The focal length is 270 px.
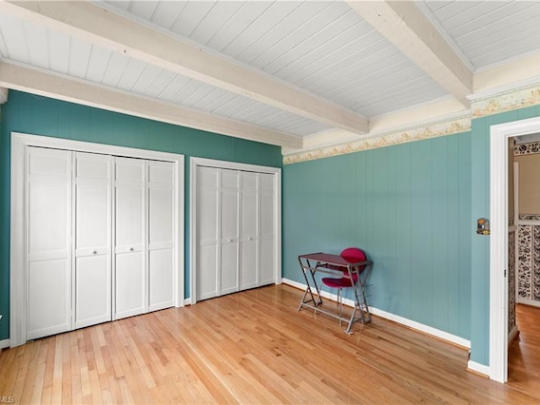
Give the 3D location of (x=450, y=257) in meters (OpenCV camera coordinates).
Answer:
(1.94, 0.59, 2.83)

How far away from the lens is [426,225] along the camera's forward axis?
3.02 m

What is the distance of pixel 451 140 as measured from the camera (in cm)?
281

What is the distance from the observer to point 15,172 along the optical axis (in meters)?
2.78

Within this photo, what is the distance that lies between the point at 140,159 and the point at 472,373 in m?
4.17

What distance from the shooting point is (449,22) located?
162 cm

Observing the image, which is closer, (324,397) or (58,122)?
(324,397)

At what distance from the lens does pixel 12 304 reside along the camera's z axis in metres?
2.76

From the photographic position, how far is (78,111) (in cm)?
312

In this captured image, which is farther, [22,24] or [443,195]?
[443,195]

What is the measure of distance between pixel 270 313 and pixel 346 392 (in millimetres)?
1661

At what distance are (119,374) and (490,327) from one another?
3135mm

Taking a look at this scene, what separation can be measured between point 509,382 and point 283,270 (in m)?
3.35

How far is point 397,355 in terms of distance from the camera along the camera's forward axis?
2.55m

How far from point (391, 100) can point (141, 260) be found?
3.61 meters

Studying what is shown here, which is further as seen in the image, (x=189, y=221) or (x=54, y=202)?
(x=189, y=221)

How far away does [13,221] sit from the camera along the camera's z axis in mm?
2767

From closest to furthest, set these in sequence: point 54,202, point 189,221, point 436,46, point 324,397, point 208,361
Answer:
point 436,46 → point 324,397 → point 208,361 → point 54,202 → point 189,221

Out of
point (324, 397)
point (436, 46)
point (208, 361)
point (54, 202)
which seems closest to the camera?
point (436, 46)

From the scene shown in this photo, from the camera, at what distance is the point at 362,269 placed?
356 centimetres

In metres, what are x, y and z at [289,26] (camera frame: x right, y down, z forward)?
(0.13, -1.12, 1.70)

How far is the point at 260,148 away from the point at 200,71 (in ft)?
9.08

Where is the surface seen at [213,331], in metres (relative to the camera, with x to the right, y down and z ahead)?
(-0.64, 1.48, 3.10)
